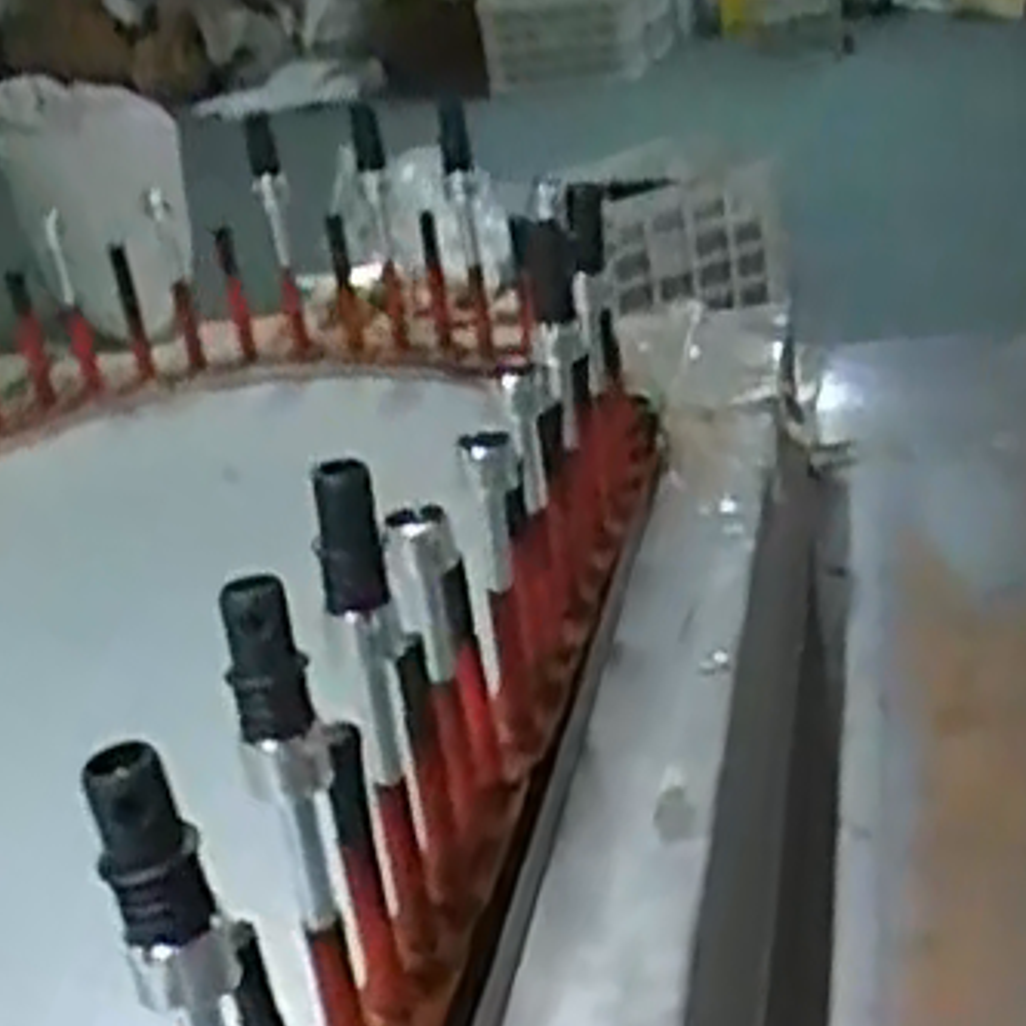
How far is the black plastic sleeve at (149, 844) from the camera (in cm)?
54.1
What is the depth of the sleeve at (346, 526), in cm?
74.9
